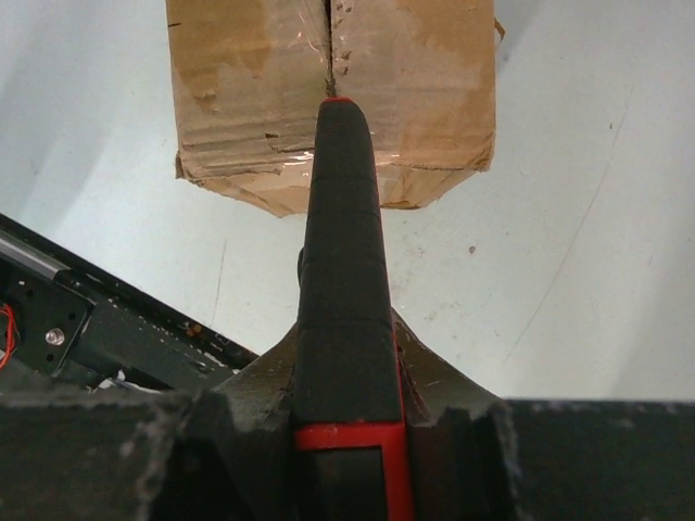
1. how far apart the surface at x=530, y=364 and the surface at x=617, y=60
Round it.
0.27 metres
2. Of the surface at x=530, y=364 and the surface at x=379, y=369, which has the smaller depth?
The surface at x=379, y=369
3. Estimate depth: the surface at x=67, y=154. Round it.
0.40 metres
4. Tell me the distance between the camera and the surface at x=617, y=60. Round it.
0.39 metres
